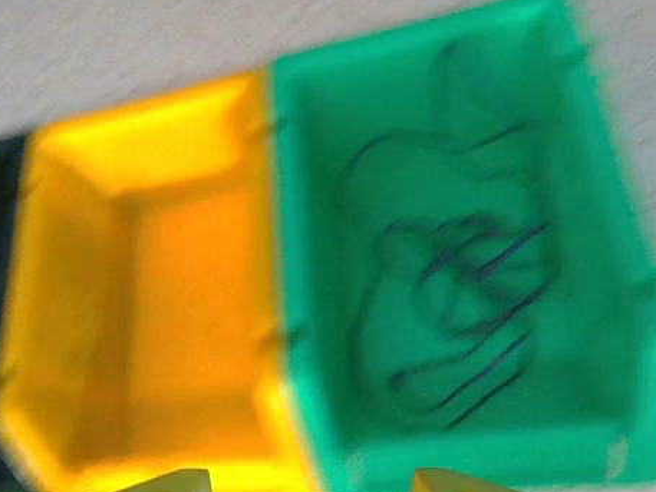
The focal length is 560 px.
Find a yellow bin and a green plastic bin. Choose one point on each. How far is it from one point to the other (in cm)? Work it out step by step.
Yellow bin: pixel (142, 362), depth: about 29.6 cm
Green plastic bin: pixel (483, 324), depth: about 25.1 cm
Difference in the image plane: about 16.6 cm
Depth difference = 29.6 - 25.1 = 4.5 cm
Straight-line distance = sqrt(difference in the image plane^2 + depth difference^2) = sqrt(16.6^2 + 4.5^2) = 17.2 cm
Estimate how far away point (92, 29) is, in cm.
40.3
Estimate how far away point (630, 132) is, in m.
0.26
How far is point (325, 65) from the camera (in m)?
0.23
